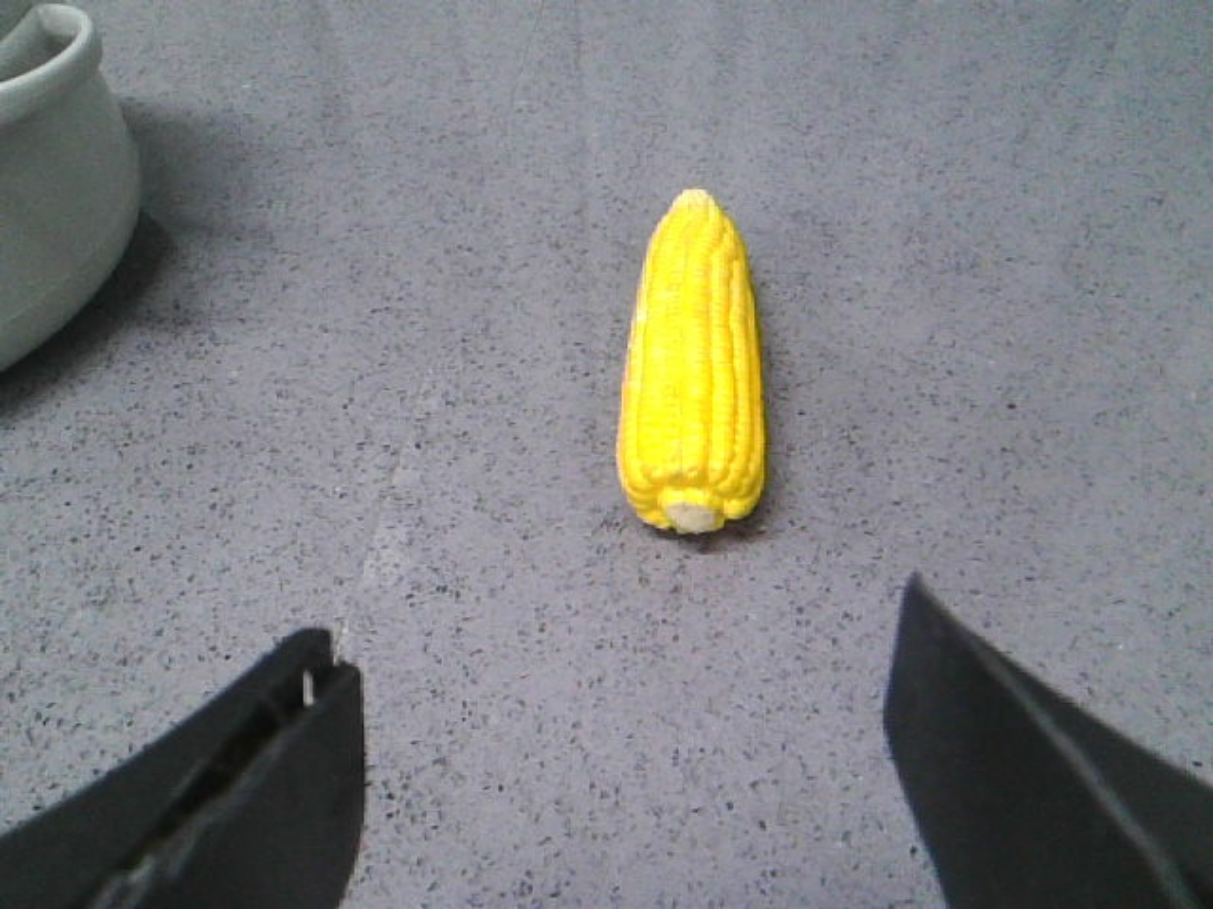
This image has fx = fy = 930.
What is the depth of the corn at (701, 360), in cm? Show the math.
Physical size: about 4.7 cm
Opposite edges: (628, 360), (759, 360)
Size in pixels = 759 - 628 = 131 px
Depth = focal length * physical size / size in pixels = 930 * 4.7 / 131 = 33.4 cm
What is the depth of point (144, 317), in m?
0.412
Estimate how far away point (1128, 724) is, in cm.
28.8
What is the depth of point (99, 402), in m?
0.379
